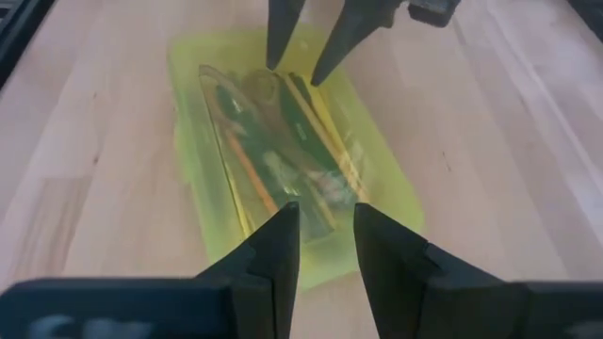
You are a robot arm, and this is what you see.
I'm trying to tell which is farther from the camera, point (584, 168) or point (65, 137). Reply in plain English.
Point (584, 168) is more distant.
How far back from the lens is point (154, 98)? Reply in plain English.
That's 27.0 cm.
I want to know how far point (343, 178) is from the camera. Reply in plain English.
The camera is 25.7 cm from point (343, 178).
is point (73, 217) more distant from the lens than point (371, 151)
Answer yes or no.
no
From this vantage point, how far off is point (506, 132)? Reply in plain English.
Looks like 31.6 cm.
Report the point-to-point distance between point (73, 217) and point (154, 98). Reply in plain English.
Approximately 11.9 cm.
How far is point (65, 137) away from point (506, 132)? Reply in plain English.
About 41.2 cm, straight-line.
